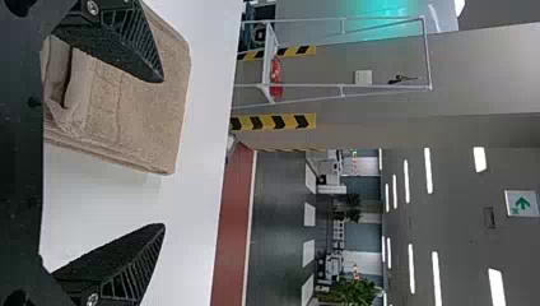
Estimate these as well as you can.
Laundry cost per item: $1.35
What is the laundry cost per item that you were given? $1.35 per item
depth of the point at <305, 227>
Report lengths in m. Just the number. 6.57
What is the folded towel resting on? The folded towel is resting on a white table.
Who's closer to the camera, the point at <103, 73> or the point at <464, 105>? point at <103, 73>
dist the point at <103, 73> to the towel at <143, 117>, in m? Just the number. 0.06
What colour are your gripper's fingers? My gripper's fingers are black.
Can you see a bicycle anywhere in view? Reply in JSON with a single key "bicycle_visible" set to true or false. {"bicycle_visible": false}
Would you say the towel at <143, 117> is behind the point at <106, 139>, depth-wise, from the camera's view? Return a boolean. True
